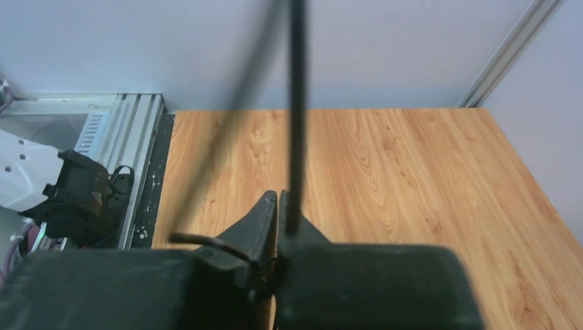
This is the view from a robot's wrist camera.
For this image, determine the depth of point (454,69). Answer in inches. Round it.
roughly 25 inches

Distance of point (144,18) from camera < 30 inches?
yes

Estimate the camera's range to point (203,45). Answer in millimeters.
roughly 549 millimeters

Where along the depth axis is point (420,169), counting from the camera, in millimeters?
roughly 569 millimeters

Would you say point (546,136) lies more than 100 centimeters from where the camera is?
no

